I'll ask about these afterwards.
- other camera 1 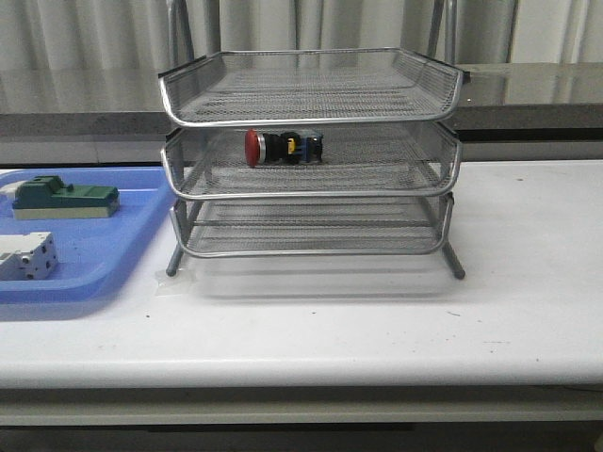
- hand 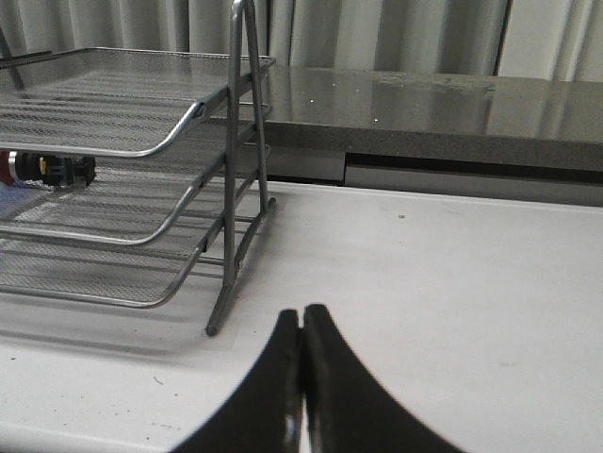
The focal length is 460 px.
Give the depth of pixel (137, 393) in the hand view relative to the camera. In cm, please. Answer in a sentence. Looking through the camera, pixel (137, 393) in the hand view is about 33.8 cm away.
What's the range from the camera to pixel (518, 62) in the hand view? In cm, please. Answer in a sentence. Seen from the camera, pixel (518, 62) in the hand view lies at a depth of 110.4 cm.
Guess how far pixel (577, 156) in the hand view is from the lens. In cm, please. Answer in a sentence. From where the picture was taken, pixel (577, 156) in the hand view is about 62.8 cm away.
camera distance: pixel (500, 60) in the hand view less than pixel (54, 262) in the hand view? nope
